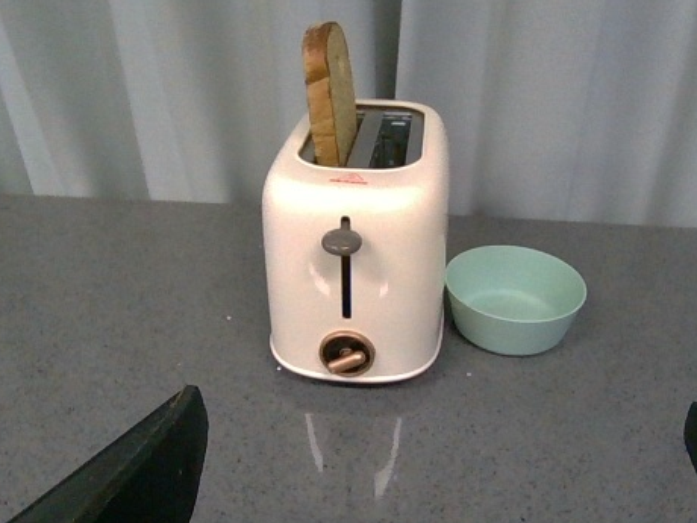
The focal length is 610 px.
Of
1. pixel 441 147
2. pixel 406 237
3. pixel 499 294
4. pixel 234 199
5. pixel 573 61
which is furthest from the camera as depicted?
pixel 234 199

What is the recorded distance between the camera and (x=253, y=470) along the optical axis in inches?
15.53

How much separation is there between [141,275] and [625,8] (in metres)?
0.55

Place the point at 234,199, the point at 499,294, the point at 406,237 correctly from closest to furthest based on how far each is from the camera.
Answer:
the point at 406,237
the point at 499,294
the point at 234,199

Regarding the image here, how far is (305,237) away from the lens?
0.39 meters

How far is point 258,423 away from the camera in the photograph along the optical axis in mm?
431

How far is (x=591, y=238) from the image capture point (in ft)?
2.23

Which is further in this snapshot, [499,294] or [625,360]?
[499,294]

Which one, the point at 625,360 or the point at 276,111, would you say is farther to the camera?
the point at 276,111

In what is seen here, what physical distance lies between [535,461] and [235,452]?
202 millimetres

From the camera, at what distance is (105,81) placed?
0.71 meters

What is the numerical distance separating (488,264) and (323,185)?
23.5 centimetres

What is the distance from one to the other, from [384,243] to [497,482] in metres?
0.17

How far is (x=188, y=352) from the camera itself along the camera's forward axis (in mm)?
506

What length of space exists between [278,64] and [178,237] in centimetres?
21.9

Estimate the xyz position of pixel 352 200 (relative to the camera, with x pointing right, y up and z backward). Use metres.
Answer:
(0.003, 0.038, -0.380)

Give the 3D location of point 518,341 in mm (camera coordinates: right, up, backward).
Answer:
(135, -64, -469)

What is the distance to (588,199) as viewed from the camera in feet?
2.30

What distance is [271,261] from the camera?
0.41 meters

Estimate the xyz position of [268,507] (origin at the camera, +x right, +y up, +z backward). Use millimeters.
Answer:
(-49, -151, -369)

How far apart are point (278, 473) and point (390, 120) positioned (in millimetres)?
320

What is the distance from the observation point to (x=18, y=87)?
69.5 cm

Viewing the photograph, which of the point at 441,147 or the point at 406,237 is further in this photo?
the point at 441,147
